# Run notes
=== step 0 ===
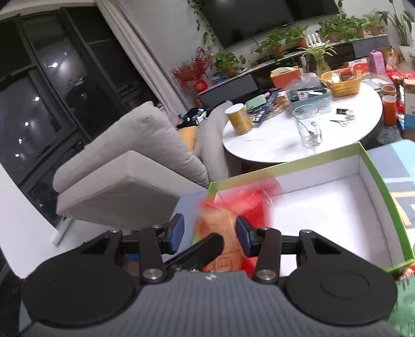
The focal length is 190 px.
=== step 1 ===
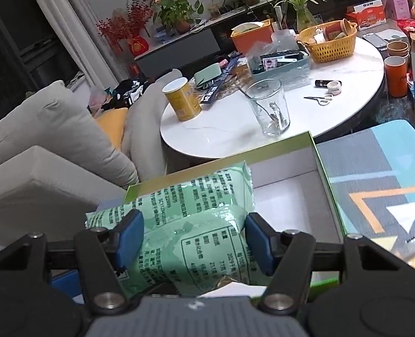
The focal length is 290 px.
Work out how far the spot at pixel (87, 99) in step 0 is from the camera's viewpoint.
1.39 m or so.
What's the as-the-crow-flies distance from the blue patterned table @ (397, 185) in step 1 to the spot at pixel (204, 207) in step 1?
~0.28 m
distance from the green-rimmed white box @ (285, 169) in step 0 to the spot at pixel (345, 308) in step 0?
Straight line: 0.28 m.
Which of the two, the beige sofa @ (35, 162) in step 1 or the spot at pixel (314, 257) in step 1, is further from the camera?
The more distant is the beige sofa @ (35, 162) in step 1.
